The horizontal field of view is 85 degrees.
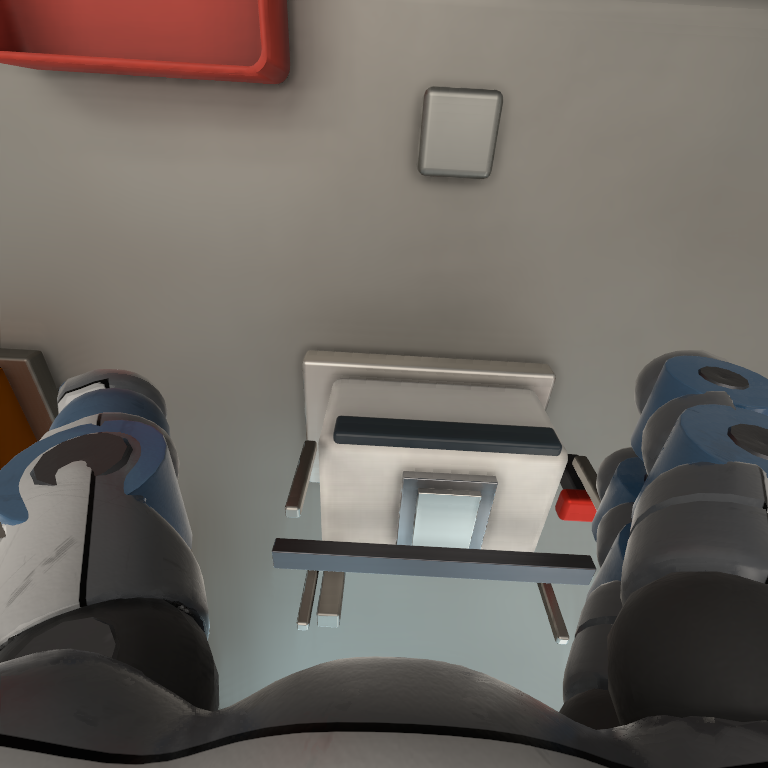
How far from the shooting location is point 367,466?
10.44 inches

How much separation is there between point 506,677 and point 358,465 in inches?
21.54

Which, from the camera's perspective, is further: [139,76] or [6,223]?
[6,223]

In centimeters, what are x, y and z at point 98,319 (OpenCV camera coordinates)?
(-22.7, -5.1, 33.2)

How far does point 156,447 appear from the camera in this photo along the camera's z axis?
78mm

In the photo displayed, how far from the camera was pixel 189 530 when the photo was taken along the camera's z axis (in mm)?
90

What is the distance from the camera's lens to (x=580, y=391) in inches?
13.97

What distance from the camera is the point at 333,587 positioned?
280mm

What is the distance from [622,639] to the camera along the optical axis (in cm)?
4.8

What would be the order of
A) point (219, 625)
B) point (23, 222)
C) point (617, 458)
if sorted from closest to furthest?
point (617, 458)
point (23, 222)
point (219, 625)

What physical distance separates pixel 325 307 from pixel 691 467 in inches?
11.14

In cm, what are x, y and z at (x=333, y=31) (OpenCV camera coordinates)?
(-2.9, -20.0, 23.6)

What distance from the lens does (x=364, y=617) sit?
1.766ft

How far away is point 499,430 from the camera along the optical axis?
26.6 cm

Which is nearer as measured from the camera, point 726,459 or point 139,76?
point 726,459

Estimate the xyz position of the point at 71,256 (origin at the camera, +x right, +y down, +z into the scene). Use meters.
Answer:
(-0.230, -0.094, 0.306)

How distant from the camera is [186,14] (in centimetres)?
23.2

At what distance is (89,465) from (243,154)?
10.20 inches

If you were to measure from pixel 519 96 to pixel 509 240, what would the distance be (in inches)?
3.30

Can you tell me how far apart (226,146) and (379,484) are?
0.24 m

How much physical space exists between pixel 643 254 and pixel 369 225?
195mm

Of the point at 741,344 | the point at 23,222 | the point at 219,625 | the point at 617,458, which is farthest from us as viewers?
the point at 219,625
